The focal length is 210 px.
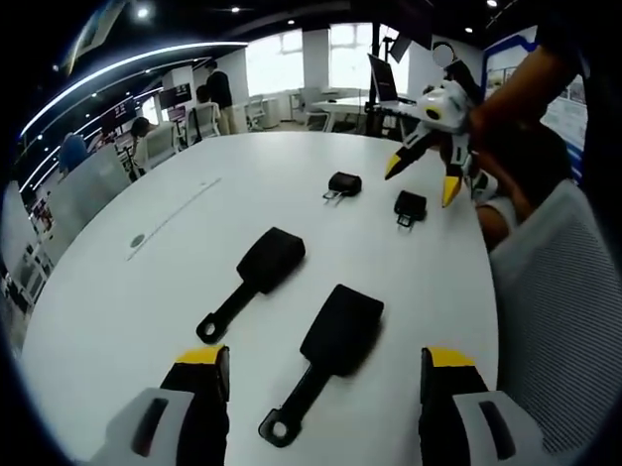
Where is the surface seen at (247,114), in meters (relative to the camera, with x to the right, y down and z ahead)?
(-1.299, -2.404, 3.619)

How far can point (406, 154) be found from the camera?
29.9cm

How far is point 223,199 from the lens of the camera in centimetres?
38.3

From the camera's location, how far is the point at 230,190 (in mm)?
409

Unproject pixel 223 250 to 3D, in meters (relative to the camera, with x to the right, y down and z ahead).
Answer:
(-0.122, 0.023, 0.275)

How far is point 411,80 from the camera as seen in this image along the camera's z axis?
108.56 inches

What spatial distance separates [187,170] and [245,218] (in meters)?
0.43

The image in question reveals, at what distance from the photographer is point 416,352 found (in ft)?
0.50

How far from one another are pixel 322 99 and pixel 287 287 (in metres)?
2.53

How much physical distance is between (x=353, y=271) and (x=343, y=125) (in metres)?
2.41

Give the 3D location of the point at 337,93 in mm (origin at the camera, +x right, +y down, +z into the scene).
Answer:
(461, -2653, 3318)

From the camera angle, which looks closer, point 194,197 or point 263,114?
point 194,197

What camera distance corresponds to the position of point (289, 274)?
0.24 metres

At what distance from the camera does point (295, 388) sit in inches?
5.37

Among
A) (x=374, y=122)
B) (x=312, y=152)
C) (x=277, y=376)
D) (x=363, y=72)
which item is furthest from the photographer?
(x=363, y=72)

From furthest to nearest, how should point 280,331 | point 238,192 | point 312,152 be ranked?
point 312,152 → point 238,192 → point 280,331

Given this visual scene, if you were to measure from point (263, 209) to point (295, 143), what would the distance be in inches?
14.88

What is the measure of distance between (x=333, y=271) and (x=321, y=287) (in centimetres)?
2.5

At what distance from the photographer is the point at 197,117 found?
6.758 feet

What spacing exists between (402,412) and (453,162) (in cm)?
32.5

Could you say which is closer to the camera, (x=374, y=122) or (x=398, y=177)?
(x=398, y=177)

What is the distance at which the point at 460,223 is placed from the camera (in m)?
0.28
